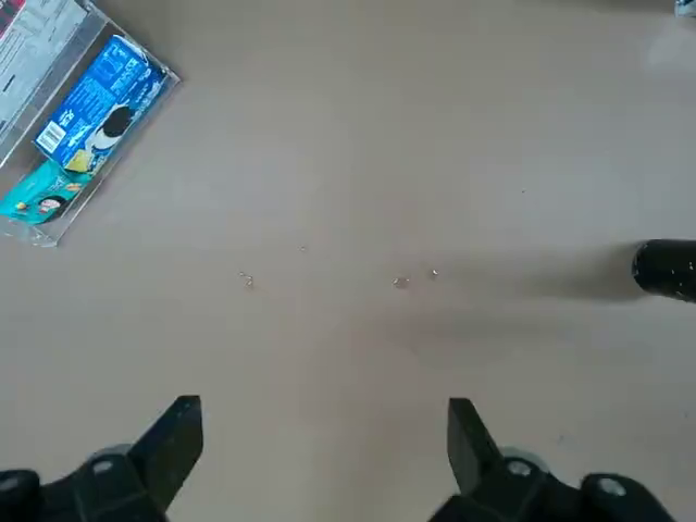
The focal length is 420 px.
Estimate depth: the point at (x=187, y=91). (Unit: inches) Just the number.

23.7

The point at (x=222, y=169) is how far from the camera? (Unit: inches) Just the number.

24.2

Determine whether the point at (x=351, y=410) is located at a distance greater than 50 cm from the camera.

yes

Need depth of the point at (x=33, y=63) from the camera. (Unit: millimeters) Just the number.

484

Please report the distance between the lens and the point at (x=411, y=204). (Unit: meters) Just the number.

0.628

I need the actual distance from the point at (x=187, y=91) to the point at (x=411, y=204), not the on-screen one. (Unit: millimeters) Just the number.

363

